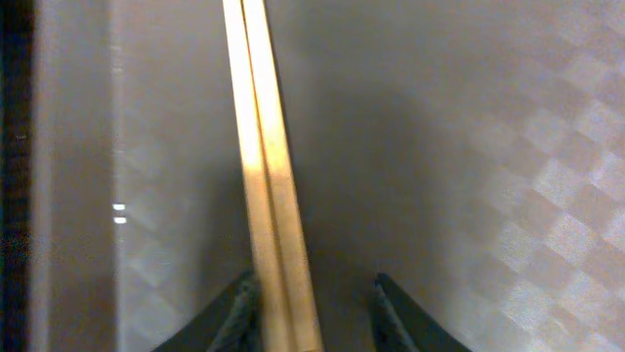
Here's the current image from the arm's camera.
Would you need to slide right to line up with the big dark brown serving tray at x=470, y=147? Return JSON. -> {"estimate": true}
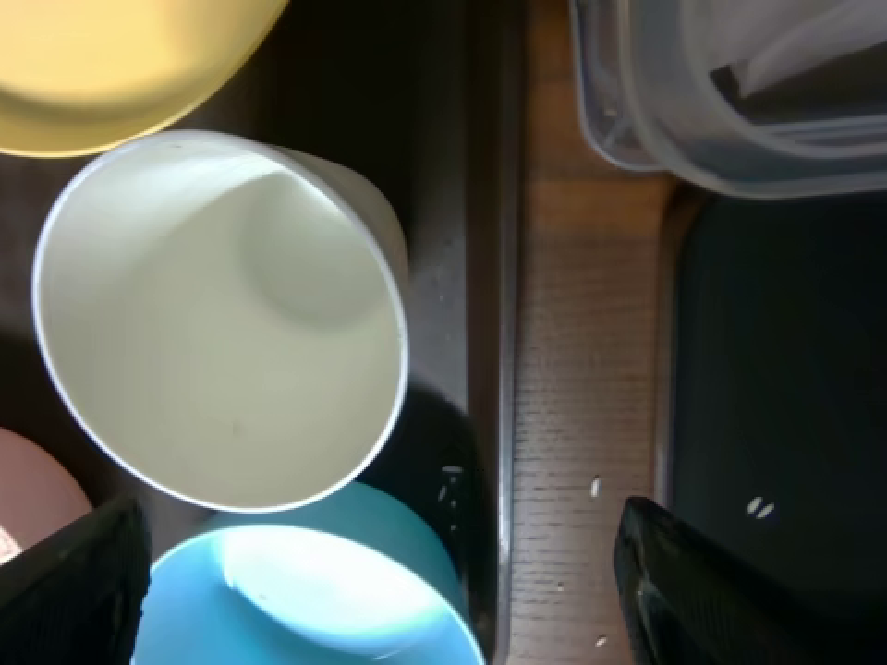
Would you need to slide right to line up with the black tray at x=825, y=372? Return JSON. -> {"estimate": true}
